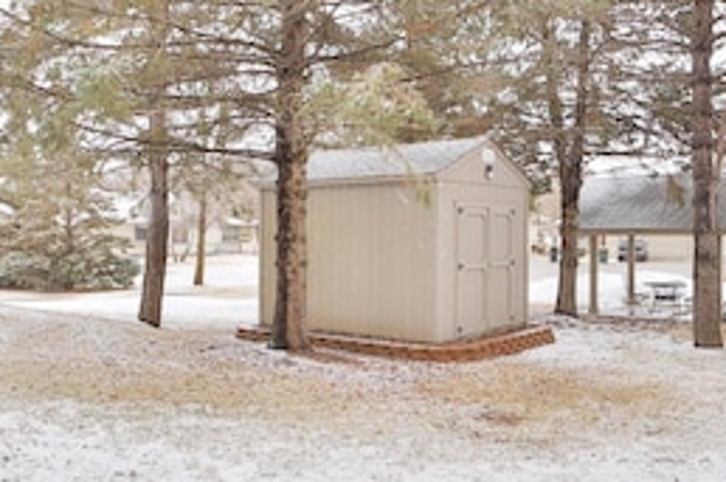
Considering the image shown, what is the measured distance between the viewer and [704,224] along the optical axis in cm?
1136

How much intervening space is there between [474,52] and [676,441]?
190 inches

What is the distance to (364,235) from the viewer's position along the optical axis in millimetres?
9808

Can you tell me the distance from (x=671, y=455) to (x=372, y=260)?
16.3 feet

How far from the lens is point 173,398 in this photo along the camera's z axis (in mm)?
6446

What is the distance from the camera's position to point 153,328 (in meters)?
11.2

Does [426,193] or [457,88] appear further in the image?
[457,88]

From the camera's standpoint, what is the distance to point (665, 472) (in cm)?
499

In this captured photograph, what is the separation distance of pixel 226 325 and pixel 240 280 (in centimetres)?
1399

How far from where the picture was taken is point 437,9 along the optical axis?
7451 millimetres

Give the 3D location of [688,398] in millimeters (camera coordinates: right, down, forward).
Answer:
(3141, 1536, 7460)

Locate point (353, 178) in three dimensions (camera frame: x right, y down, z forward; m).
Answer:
(-0.17, -0.82, 9.75)

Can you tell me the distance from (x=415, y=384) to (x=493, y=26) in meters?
4.01

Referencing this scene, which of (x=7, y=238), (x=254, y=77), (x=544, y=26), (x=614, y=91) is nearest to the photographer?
(x=254, y=77)

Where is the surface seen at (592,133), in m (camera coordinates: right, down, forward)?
(3.89, -1.85, 13.02)

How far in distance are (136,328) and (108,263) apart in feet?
40.0

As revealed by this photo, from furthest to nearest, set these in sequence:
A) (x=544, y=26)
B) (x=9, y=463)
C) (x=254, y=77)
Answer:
(x=544, y=26)
(x=254, y=77)
(x=9, y=463)

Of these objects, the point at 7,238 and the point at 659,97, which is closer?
the point at 659,97

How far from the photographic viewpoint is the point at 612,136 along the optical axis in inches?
527

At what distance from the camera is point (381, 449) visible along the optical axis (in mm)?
5276

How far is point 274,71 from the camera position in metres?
8.27

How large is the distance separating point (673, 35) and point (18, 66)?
966 cm

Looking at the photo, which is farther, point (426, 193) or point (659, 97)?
point (659, 97)
